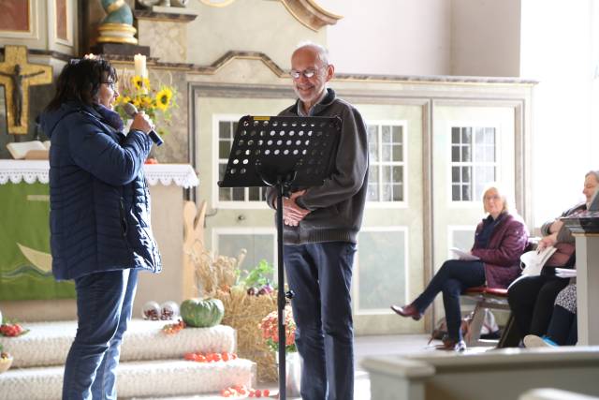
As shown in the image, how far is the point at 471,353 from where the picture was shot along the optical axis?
171cm

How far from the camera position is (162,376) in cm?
487

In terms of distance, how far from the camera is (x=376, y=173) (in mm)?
8250

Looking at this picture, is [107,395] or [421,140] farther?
[421,140]

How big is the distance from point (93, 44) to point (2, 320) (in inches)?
109

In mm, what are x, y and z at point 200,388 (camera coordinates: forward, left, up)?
(4945, 515, -982)

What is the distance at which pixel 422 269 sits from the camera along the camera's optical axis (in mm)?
8219

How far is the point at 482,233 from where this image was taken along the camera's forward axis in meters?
7.29

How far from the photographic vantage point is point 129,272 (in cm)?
351

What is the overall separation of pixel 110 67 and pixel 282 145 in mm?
703

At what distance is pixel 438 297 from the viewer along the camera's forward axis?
26.7ft

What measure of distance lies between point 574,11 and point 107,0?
165 inches

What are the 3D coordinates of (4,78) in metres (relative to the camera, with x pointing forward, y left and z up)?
(6.85, 2.13, 0.88)

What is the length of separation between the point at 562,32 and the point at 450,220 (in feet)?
6.61

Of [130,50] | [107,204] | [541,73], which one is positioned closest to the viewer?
[107,204]

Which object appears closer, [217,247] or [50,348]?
[50,348]

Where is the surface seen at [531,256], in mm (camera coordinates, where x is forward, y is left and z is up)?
(6012, -1469, -356)

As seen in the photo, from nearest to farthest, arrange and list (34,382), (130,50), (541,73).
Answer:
(34,382) → (130,50) → (541,73)

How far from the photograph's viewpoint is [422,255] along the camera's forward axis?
8227 millimetres

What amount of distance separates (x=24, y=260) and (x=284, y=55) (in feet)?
10.3

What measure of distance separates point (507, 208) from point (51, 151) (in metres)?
4.48

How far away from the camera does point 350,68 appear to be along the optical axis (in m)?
8.86

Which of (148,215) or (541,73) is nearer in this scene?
(148,215)
